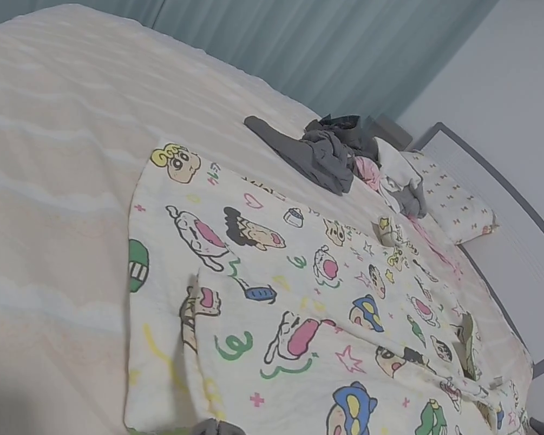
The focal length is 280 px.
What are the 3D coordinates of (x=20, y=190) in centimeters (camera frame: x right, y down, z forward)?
(-14.7, -2.4, 12.9)

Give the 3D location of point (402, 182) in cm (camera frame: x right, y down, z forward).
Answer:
(38.9, -11.4, 83.1)

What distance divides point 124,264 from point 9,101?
0.21m

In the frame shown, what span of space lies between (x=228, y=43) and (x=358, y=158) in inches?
38.93

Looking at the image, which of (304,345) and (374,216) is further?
(374,216)

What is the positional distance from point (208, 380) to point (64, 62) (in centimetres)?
43.4

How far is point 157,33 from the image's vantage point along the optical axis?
2.943 feet

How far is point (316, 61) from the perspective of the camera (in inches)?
61.14

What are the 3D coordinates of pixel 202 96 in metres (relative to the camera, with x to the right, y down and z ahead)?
(-0.117, -0.220, 0.488)

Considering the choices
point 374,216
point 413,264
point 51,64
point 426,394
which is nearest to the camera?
point 426,394

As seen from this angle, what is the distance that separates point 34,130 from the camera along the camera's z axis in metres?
0.17

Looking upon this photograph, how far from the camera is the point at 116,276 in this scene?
13.0cm

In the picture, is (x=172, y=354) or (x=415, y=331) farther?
(x=415, y=331)

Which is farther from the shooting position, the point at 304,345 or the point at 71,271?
the point at 304,345

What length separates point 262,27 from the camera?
131.7 cm

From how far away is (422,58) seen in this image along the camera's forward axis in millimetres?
1748

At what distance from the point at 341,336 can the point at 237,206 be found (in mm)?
142

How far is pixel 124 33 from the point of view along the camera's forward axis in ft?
2.04

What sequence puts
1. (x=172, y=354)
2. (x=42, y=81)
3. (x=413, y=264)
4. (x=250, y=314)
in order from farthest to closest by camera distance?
(x=413, y=264) > (x=42, y=81) > (x=250, y=314) > (x=172, y=354)

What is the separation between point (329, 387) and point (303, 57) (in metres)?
1.69

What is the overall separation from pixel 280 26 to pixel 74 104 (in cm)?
142.2

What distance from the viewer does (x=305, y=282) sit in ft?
0.76

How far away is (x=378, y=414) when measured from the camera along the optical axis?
14.4 centimetres
